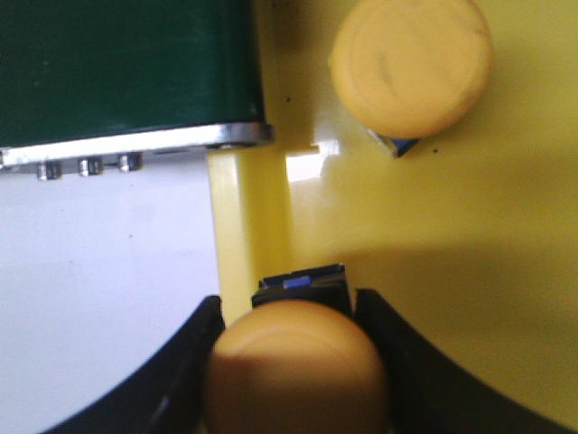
the point at [466, 131] / the point at [391, 23] distance (millimeters) = 84
the point at [301, 167] / the point at [119, 287] distance (millimeters) = 105
the point at [334, 274] / the point at [460, 67] distance (millimeters) = 63
the point at [460, 67] camera depth (millimeters) = 112
camera distance the point at [119, 287] minus the point at [334, 274] (millimeters) = 90
